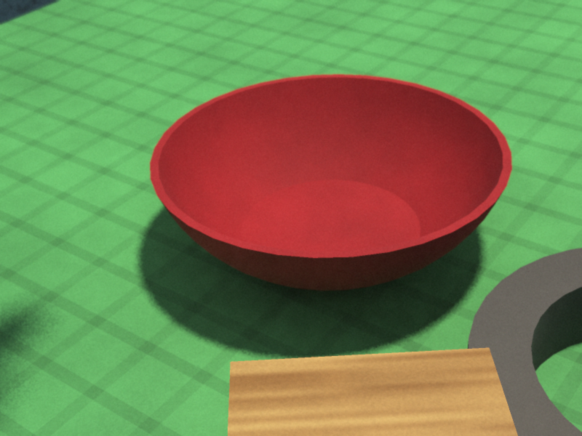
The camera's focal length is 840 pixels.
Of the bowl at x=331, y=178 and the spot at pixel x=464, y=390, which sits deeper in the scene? the bowl at x=331, y=178
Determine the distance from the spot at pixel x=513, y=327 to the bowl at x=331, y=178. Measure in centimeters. 12.5 cm
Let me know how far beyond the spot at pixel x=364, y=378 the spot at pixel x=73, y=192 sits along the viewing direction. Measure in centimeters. 16.6 cm
